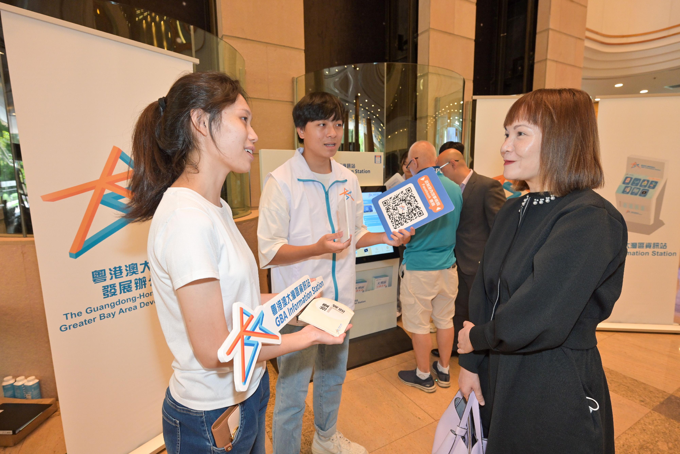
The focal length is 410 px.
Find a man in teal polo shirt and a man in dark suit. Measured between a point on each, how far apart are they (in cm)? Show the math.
Man in teal polo shirt: at (431, 281), depth ≈ 260.7 cm
Man in dark suit: at (470, 223), depth ≈ 282.1 cm
Offset across the image ≈ 49.0 cm
Depth offset = 282.1 - 260.7 = 21.4 cm
Total distance = sqrt(offset across the image^2 + depth offset^2) = sqrt(49.0^2 + 21.4^2) = 53.5 cm
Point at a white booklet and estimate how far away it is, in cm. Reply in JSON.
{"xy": [327, 316], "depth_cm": 131.3}
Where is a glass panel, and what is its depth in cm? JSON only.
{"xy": [392, 106], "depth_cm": 328.5}
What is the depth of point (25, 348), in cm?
241.1
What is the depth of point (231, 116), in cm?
119.7
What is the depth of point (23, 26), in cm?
153.9
